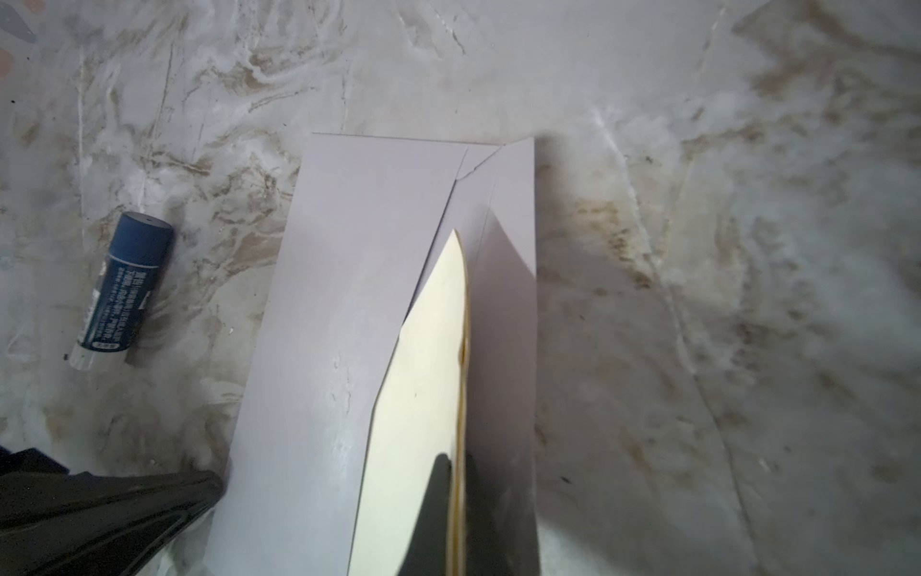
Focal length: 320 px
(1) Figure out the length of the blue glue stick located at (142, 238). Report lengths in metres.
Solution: about 0.100 meters
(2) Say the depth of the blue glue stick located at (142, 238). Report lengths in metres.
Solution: about 0.200 meters
